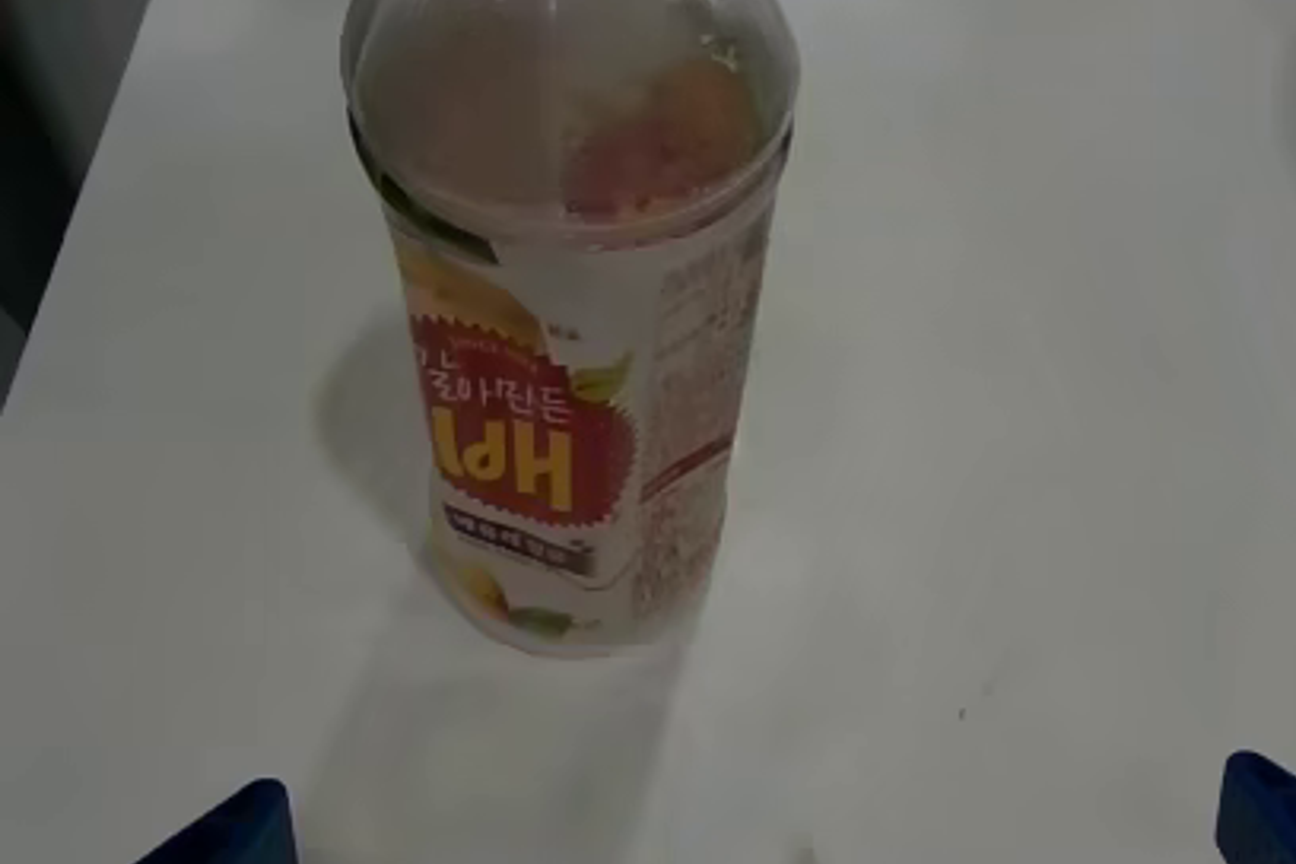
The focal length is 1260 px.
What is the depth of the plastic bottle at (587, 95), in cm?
17.4
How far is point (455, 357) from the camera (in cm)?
19.8
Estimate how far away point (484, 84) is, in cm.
15.6
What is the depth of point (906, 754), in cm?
28.2
